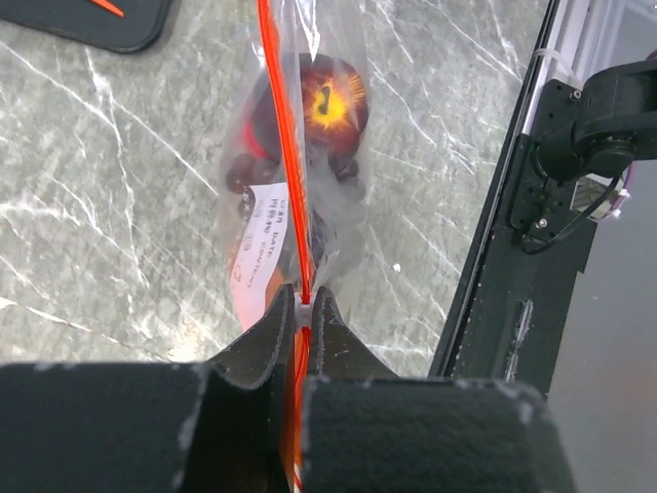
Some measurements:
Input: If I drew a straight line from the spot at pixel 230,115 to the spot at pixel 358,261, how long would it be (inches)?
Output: It comes to 8.1 in.
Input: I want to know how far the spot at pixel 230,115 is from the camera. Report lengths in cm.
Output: 42.6 cm or so.
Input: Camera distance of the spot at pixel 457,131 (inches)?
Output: It's about 18.5 in away.
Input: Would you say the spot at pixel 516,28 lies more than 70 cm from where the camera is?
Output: no
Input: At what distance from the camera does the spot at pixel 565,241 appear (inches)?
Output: The depth is 18.6 in.
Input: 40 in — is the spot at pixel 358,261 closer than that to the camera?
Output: yes
